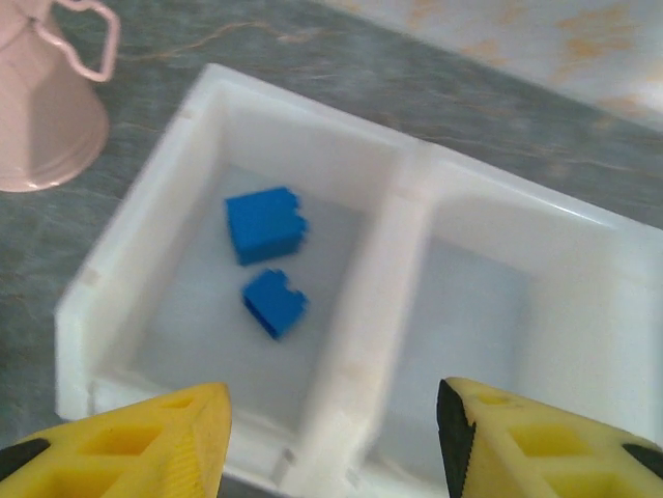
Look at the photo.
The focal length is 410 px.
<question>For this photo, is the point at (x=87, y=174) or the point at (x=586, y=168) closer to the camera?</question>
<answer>The point at (x=87, y=174)</answer>
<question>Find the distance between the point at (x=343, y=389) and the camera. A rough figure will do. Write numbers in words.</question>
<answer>Sixteen centimetres</answer>
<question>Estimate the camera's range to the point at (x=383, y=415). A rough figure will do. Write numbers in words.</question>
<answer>Twenty-three centimetres</answer>
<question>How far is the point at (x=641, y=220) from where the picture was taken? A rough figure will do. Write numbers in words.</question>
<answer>Thirty-two centimetres</answer>
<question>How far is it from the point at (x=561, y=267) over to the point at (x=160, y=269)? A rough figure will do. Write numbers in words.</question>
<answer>Twenty-three centimetres</answer>
